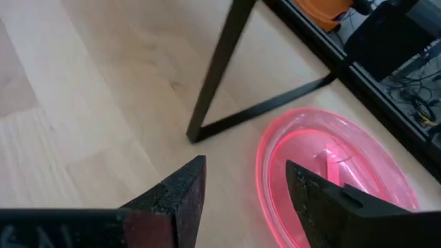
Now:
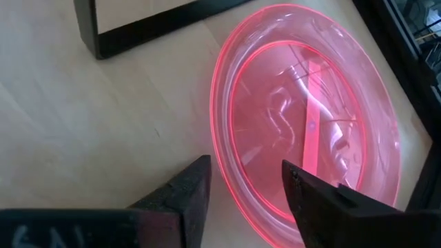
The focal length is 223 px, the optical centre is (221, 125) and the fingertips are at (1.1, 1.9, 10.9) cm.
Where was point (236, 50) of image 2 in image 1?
[271, 138]
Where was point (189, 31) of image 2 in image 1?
[242, 126]
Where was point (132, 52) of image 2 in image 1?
[211, 139]
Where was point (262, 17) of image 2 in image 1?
[289, 117]
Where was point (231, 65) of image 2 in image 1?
[268, 147]
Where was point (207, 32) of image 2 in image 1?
[253, 128]
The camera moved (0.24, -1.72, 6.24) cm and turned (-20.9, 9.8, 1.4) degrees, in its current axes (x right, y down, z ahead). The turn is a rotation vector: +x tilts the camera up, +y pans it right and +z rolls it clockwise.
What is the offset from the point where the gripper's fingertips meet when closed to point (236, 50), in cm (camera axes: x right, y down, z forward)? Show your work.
Match in image 1: (271, 138)
Lens distortion: small
Corrected for the turn = (271, 138) rotated by (20.9, -9.8, -1.4) degrees = (232, 54)
Shift in x = 232 - 236 = -4 px, too small to triangulate
Estimated depth ≈ 12.6 cm
Right of the camera = (x - centre x) × depth / focal length = (236 - 221) × 12.6 / 223 = 0.8 cm
Down from the camera = (y - centre y) × depth / focal length = (50 - 125) × 12.6 / 223 = -4.2 cm
Offset = (right, down, depth) - fingertips = (0.8, -4.2, 12.6) - (1.1, 1.9, 10.9) = (-0.3, -6.1, 1.7) cm
Between the fingers? no
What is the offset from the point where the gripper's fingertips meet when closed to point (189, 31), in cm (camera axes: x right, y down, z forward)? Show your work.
Match in image 1: (242, 126)
Lens distortion: small, but the point shifts too little to triangulate reliably
Estimated depth ≈ 11.8 cm
Right of the camera = (x - centre x) × depth / focal length = (189 - 221) × 11.8 / 223 = -1.7 cm
Down from the camera = (y - centre y) × depth / focal length = (31 - 125) × 11.8 / 223 = -5.0 cm
Offset = (right, down, depth) - fingertips = (-1.7, -5.0, 11.8) - (1.1, 1.9, 10.9) = (-2.8, -6.9, 0.9) cm
Between the fingers? no
